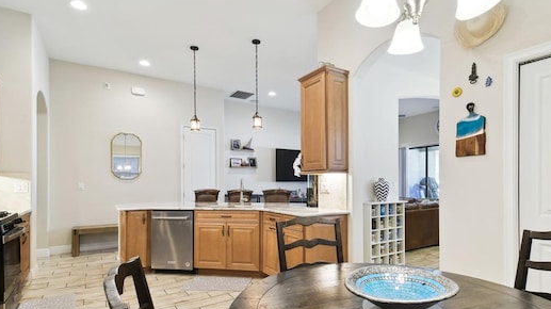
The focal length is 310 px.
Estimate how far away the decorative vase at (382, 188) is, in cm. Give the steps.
Endpoints: (381, 177), (381, 202)
True span ≈ 31.6 cm
Apparent span = 202 − 177 = 25 px
Depth = focal length × true span / apparent span = 310 × 31.6 / 25 = 391.8 cm
